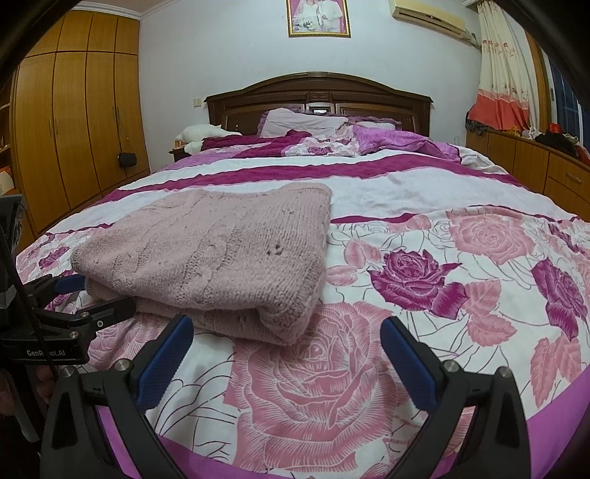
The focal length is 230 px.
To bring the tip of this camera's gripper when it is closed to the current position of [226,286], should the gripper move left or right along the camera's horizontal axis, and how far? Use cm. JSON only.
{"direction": "left", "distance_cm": 3.3}

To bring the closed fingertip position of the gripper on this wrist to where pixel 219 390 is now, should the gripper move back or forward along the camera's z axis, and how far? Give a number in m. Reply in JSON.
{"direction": "back", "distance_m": 0.020}

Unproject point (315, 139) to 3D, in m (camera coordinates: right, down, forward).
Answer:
(0.150, -0.544, 0.992)

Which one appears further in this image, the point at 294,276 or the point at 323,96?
the point at 323,96

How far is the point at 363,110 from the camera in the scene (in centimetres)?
155.2

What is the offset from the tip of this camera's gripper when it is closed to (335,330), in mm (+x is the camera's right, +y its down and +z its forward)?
(33, 16, 12)

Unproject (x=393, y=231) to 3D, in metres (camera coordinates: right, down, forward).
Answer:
(0.128, -0.024, 0.242)

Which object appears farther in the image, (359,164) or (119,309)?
(359,164)

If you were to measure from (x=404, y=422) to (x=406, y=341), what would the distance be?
0.05 metres

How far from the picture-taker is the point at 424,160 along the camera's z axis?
472mm

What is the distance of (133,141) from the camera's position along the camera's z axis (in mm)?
1862

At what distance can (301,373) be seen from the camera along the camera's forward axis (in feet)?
0.39

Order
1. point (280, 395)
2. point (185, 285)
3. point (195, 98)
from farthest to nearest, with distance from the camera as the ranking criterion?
point (195, 98) > point (185, 285) > point (280, 395)

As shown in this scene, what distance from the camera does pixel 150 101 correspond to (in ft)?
5.86

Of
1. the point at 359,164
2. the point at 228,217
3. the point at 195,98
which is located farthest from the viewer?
the point at 195,98

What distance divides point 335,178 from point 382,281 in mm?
323

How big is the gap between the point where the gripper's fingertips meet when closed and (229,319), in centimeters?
3.5

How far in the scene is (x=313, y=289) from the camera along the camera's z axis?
0.13m

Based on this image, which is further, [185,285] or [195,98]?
[195,98]

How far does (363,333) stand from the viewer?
0.446 feet

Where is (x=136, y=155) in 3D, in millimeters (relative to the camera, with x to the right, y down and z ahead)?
(-1654, -1080, 1963)

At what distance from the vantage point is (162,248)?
161 mm

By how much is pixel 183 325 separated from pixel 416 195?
1.169ft

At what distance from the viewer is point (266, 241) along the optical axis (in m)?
0.14

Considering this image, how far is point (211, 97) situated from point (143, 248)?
2.23 metres

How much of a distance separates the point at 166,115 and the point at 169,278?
2603 mm
